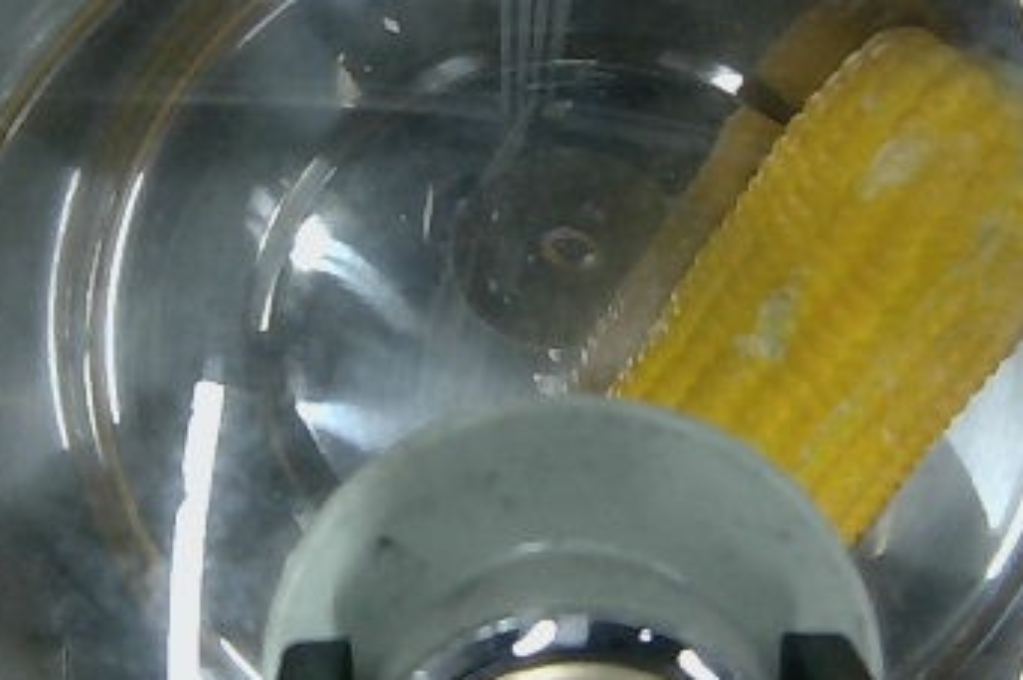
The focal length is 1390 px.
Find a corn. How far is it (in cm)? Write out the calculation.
Pixel: (923, 207)
Edge pixels: (746, 189), (997, 366)
Apparent size = √((997 − 746)² + (366 − 189)²) = 307 px
True size ≈ 5.0 cm
Distance from the camera = focal length × true size / apparent size = 1390 × 5.0 / 307 = 22.6 cm
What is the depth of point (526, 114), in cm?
27.5
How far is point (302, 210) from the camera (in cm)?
27.0
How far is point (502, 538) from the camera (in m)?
0.150
